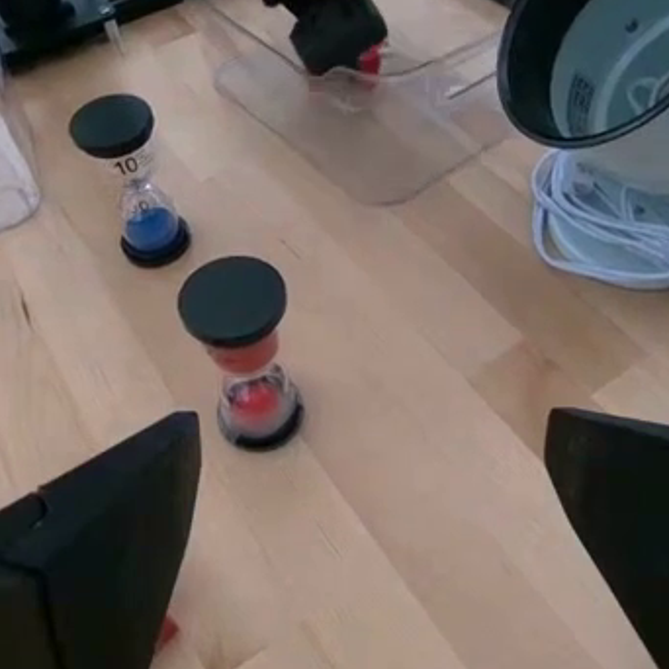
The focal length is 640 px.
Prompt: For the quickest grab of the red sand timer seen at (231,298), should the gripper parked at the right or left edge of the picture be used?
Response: Left

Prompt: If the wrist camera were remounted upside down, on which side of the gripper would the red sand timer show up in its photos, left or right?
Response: Right

